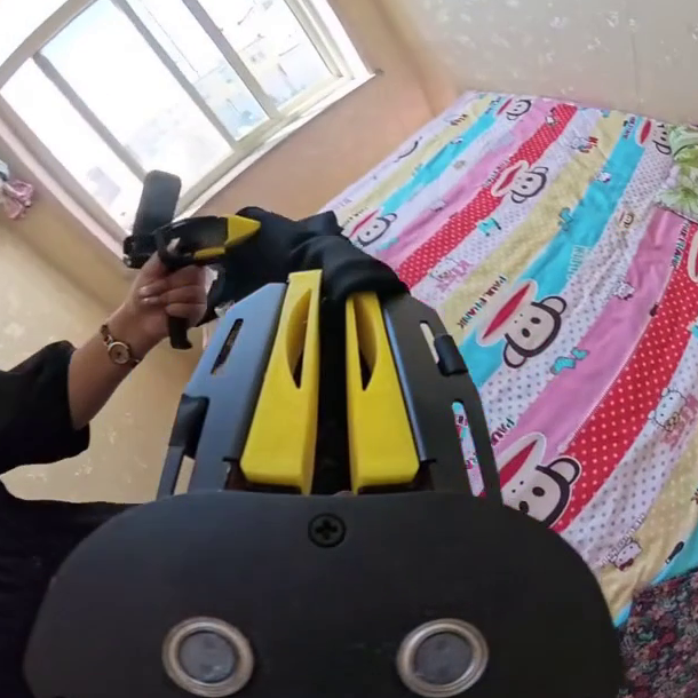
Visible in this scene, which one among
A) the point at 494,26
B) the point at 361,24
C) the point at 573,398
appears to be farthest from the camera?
the point at 361,24

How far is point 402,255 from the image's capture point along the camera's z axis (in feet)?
2.752

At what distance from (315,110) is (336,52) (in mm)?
377

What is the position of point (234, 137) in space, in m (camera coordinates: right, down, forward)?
(-0.549, -0.987, 1.228)

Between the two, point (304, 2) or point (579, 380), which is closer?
point (579, 380)

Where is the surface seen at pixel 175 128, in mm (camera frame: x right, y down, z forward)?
(-818, -1000, 1110)

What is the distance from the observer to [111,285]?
1.276 meters

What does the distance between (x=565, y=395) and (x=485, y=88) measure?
128.8 cm

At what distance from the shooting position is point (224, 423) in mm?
69

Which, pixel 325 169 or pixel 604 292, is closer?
pixel 604 292

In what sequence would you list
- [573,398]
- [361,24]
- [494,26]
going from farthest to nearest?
[361,24] → [494,26] → [573,398]

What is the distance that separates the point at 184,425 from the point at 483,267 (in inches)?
29.41

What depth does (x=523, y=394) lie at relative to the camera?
1.771ft

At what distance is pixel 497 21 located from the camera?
0.661m

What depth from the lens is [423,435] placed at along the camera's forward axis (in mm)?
71

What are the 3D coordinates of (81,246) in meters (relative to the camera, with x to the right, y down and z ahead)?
(-1.246, -0.416, 1.106)

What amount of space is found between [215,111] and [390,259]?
1165mm

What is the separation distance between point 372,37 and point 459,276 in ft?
4.321

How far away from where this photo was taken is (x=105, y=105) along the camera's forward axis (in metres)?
0.901

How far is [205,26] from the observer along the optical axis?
34.14 inches

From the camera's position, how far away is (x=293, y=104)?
1.265 meters

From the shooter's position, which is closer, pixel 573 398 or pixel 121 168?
pixel 573 398

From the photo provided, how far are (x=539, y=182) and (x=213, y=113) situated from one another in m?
1.398
